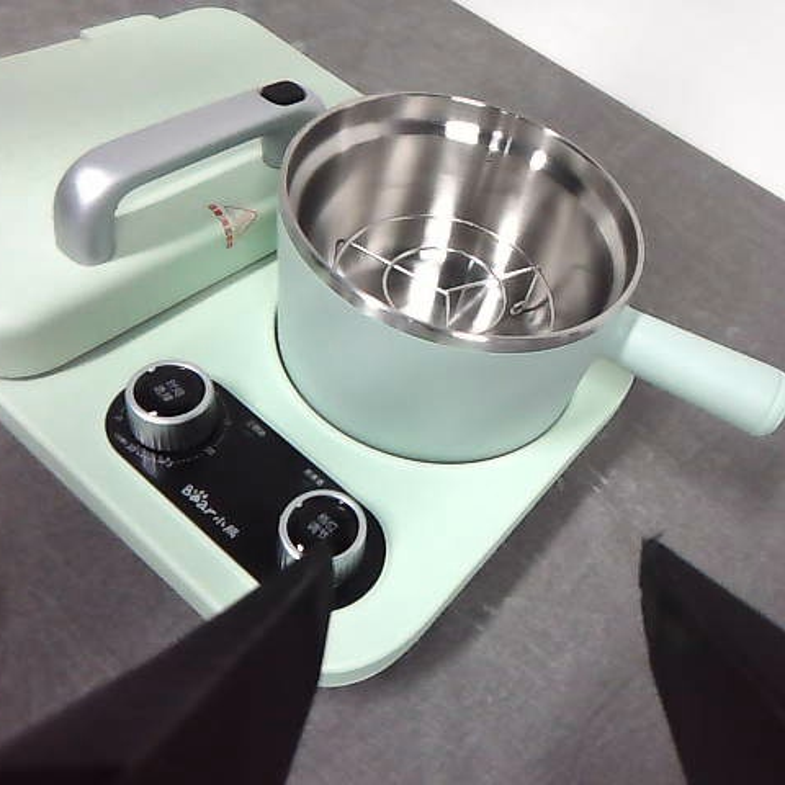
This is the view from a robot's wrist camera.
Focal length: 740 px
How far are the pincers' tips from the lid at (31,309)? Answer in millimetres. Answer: about 254 mm
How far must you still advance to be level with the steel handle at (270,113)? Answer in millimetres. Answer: about 260 mm
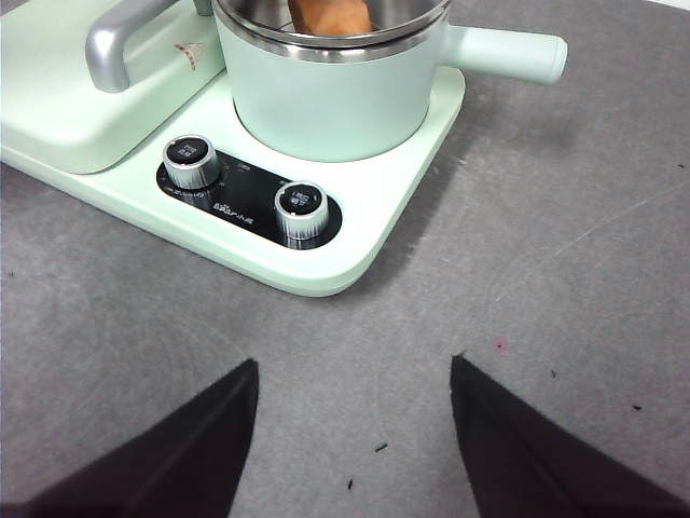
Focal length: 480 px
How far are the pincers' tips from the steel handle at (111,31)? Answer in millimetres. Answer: about 300 mm
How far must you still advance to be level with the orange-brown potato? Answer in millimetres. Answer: about 247 mm
